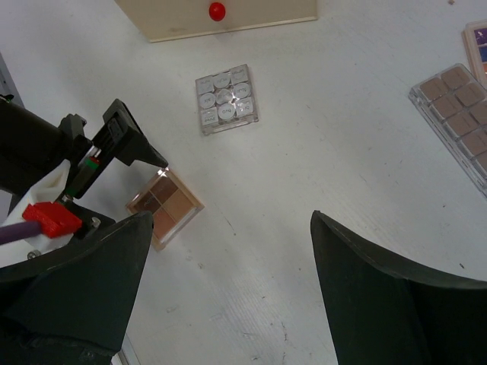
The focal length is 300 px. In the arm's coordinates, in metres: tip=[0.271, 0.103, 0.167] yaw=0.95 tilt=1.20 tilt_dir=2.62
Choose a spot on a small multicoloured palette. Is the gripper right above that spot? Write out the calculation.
Small multicoloured palette: pixel (474, 34)
Where the gripper would land: (274, 248)
Gap right in the picture ≈ 0.203 m
Gap up in the picture ≈ 0.201 m
Picture right, in the arm's axes = (cos(yaw), sin(yaw)) = (cos(0.95), sin(0.95)) = (0.582, 0.813)
Picture up, in the arm's axes = (-sin(yaw), cos(yaw)) = (-0.813, 0.582)
Move = gap right × picture right + gap up × picture up = 0.203 × (0.582, 0.813) + 0.201 × (-0.813, 0.582) = (-0.045, 0.282) m
New position = tip + move = (0.271, 0.103) + (-0.045, 0.282) = (0.226, 0.385) m
Length of the move = √((-0.045)² + 0.282²) = 0.286 m
Lined up (within 0.02 m)? 0.286 ≥ 0.02, so no
